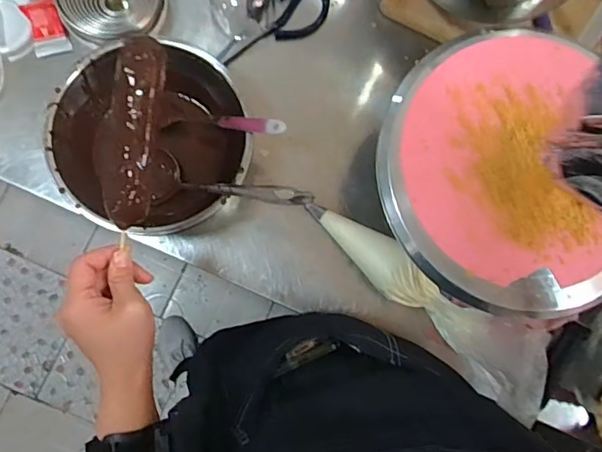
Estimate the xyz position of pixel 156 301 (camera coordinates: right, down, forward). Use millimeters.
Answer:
(-375, 197, 1346)

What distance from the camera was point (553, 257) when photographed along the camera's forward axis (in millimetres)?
502

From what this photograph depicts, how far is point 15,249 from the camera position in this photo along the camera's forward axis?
4.327 feet

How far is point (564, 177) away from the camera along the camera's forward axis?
0.429 m

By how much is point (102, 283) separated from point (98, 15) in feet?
1.109

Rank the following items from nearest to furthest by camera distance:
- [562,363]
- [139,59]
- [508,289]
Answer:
[139,59] < [508,289] < [562,363]

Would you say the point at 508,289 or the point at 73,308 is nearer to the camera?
the point at 73,308

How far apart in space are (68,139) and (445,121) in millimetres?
391

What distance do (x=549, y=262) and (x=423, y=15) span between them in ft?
1.128

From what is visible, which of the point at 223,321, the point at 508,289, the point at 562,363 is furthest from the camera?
the point at 223,321

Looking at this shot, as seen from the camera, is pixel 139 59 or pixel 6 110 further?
pixel 6 110

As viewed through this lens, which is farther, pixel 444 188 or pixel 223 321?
pixel 223 321

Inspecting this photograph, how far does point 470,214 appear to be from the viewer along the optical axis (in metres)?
0.505

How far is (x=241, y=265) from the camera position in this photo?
0.608 meters

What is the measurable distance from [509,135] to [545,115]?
1.66 inches

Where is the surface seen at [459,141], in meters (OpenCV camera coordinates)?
(0.154, -0.083, 0.507)

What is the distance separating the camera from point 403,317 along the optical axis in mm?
612

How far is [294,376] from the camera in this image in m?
0.479

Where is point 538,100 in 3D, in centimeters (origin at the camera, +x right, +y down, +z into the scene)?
(23.7, -12.6, 51.9)

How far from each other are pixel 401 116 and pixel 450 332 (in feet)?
0.828

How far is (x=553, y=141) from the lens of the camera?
16.40 inches

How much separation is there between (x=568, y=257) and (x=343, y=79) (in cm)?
38.5

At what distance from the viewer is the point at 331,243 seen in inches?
24.16
